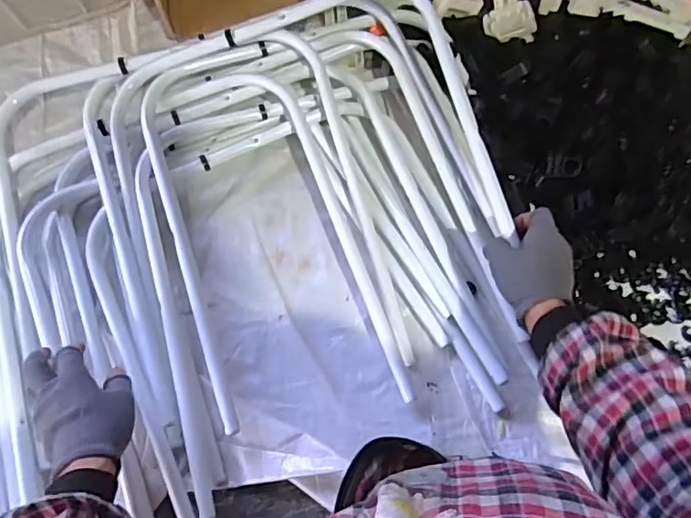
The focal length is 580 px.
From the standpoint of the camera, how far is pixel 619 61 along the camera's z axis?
0.73 meters

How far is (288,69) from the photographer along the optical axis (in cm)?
77.0

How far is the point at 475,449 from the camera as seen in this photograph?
0.61m

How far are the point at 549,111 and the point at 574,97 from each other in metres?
0.04

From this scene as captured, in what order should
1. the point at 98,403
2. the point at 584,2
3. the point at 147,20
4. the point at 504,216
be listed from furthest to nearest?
1. the point at 147,20
2. the point at 584,2
3. the point at 504,216
4. the point at 98,403

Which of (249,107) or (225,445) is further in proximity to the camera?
(249,107)

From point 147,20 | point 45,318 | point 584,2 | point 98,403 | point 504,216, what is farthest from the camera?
point 147,20

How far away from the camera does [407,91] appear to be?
71.9cm

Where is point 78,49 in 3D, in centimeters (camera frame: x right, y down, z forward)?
(-38.9, -30.4, 87.1)

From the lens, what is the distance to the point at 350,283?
2.276ft

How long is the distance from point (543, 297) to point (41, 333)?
1.755 feet

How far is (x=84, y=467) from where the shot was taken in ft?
1.55

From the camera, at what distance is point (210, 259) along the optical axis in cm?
72.5

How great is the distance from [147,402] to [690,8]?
33.63 inches

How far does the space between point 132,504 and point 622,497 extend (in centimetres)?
47.2

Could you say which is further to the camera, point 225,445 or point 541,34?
point 541,34

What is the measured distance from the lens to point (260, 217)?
29.41 inches

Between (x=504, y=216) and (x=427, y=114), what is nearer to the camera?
(x=504, y=216)

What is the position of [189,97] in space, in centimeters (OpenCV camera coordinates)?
(-19.6, -20.3, 74.5)

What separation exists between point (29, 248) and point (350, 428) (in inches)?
16.85

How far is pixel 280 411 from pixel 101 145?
387 millimetres

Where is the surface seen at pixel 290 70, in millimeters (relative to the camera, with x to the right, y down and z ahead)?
(-71, -246, 770)

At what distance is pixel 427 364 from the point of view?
65.8 centimetres
